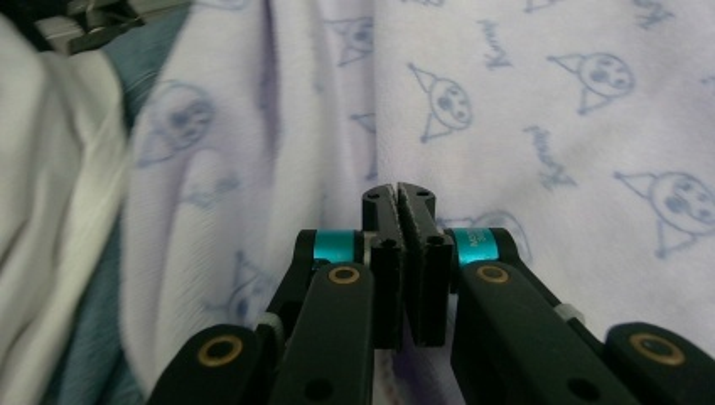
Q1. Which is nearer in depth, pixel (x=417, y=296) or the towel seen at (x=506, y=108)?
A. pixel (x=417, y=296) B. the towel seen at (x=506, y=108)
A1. A

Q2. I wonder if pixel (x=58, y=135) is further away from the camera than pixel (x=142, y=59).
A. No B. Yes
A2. A

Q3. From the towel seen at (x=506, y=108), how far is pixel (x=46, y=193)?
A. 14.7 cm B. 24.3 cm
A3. B

